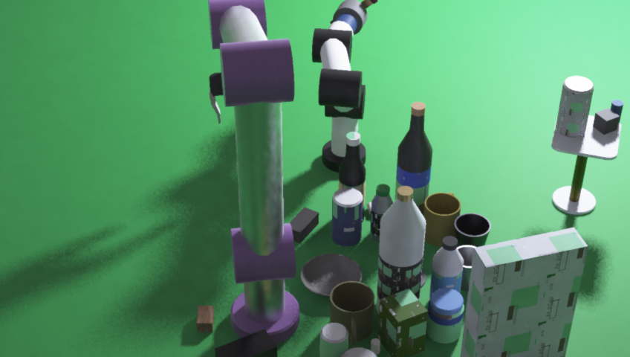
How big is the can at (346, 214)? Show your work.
Actual size ≈ 13.2 cm
Endpoints: (346, 246), (347, 187)
Size in pixels = √((347 - 346)² + (246 - 187)²) = 59 px
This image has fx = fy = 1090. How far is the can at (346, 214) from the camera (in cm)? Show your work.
Distance from the camera = focal length × actual size / size in pixels = 1090 × 13.2 / 59 = 243.9 cm
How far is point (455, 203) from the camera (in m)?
2.401
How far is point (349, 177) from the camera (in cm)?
237.0
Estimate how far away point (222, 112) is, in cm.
280.8
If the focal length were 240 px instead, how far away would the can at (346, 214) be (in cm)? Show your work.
Distance from the camera = focal length × actual size / size in pixels = 240 × 13.2 / 59 = 53.7 cm
